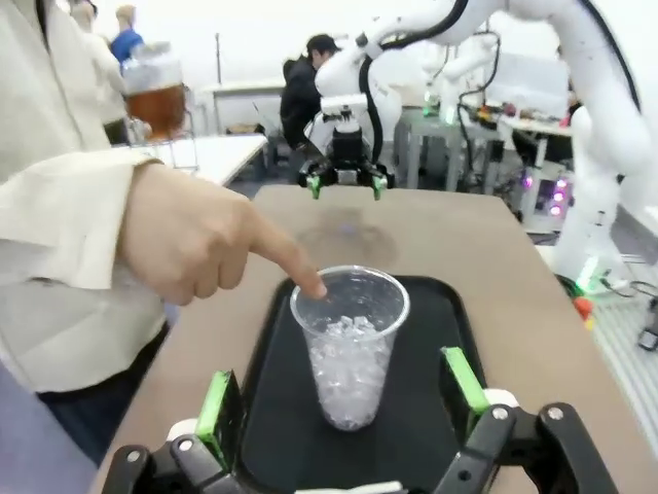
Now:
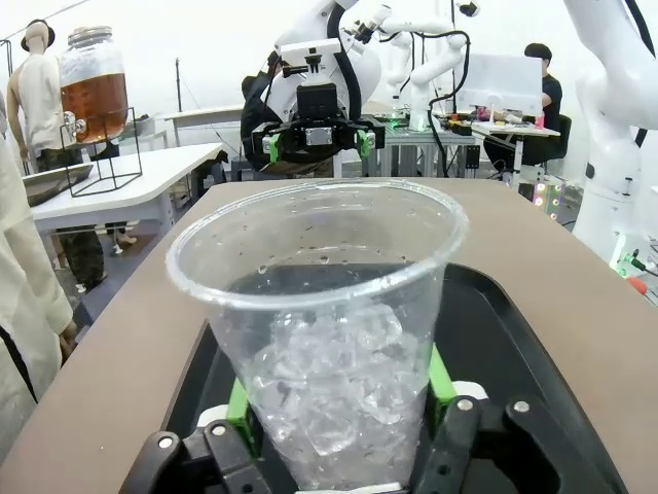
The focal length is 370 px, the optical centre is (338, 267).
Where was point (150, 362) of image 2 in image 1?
[230, 332]
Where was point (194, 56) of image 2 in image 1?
[235, 30]
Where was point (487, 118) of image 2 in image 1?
[514, 114]
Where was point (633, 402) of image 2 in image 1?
[533, 390]
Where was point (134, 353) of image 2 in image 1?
[218, 325]
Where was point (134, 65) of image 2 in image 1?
[174, 37]
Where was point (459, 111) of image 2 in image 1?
[488, 104]
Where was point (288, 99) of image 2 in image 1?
[326, 136]
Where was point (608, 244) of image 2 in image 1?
[580, 264]
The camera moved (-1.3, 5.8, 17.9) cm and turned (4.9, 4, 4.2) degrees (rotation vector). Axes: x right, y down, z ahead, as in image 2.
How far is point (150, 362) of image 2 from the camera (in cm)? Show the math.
Match in image 1: (230, 332)
Lens distortion: too large to triangulate
Depth by eye ≈ 26.6 cm
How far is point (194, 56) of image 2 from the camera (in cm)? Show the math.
Match in image 1: (235, 30)
Lens distortion: too large to triangulate
Depth by eye ≈ 319.1 cm
